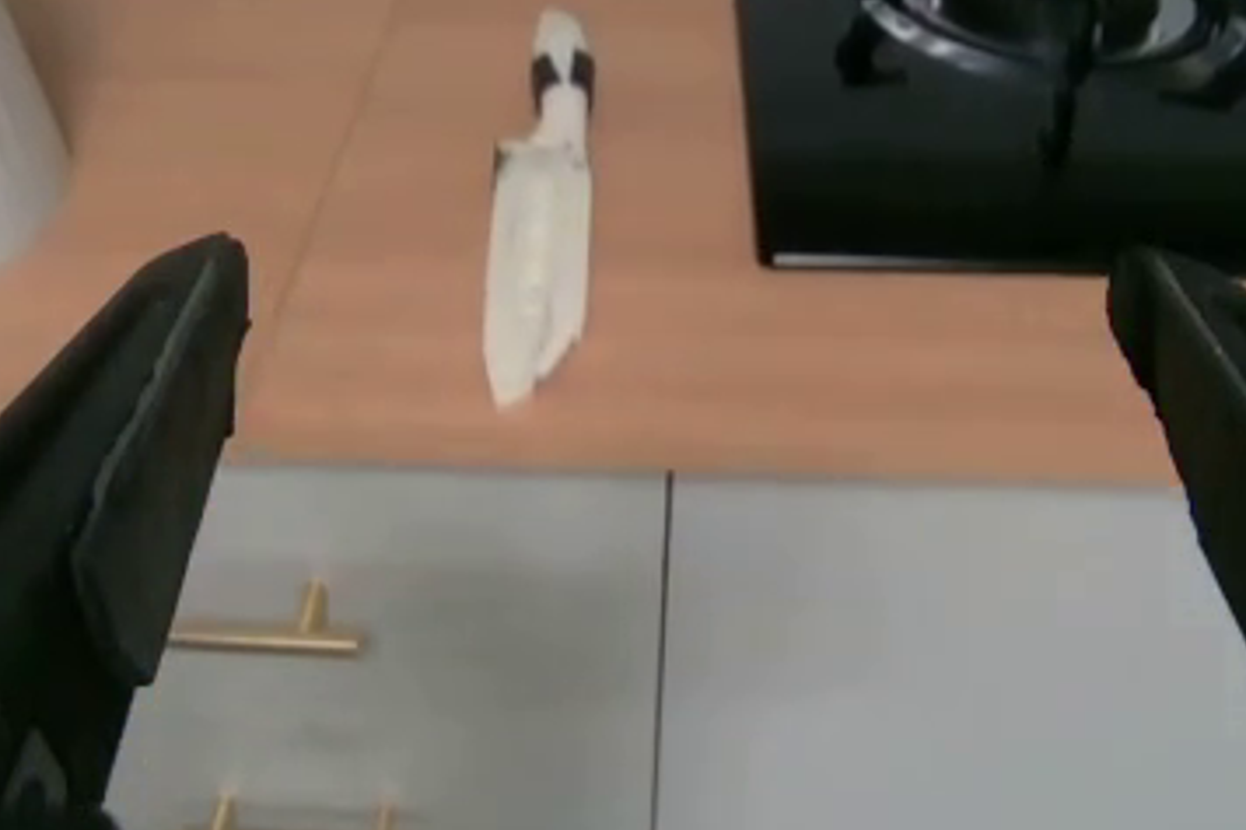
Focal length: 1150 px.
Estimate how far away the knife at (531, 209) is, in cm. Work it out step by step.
Physical span ~ 4.2 cm
Edge pixels: (491, 208), (589, 212)
Span in the image = sqrt((589 - 491)**2 + (212 - 208)**2) = 98 px
Distance = focal length * physical span / span in the image = 1150 * 4.2 / 98 = 49.3 cm
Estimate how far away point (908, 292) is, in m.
0.468
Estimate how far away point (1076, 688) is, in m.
0.564
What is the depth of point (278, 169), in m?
0.533
